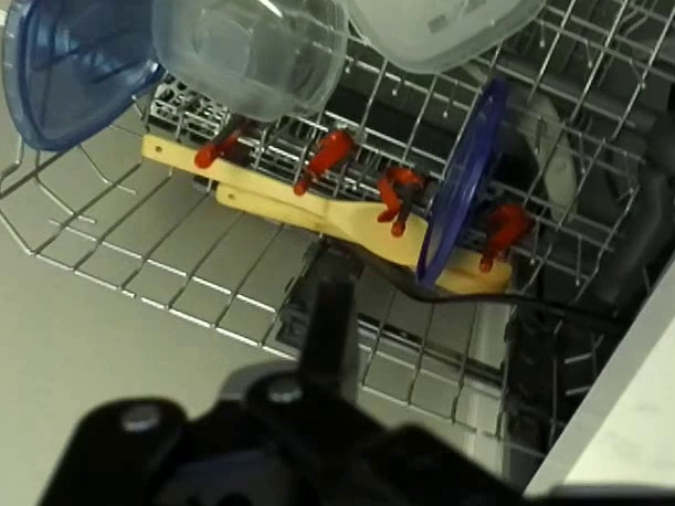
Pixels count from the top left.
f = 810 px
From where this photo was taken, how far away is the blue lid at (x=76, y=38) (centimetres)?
It's about 66.0 cm away.
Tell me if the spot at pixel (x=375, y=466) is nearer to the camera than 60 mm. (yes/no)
No
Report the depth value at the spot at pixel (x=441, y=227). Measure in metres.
It's about 0.633 m away.
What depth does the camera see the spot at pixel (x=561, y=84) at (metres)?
0.676 m from the camera.
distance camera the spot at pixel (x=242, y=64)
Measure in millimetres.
It's 688 mm away.
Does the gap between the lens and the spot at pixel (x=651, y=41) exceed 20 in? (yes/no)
Yes
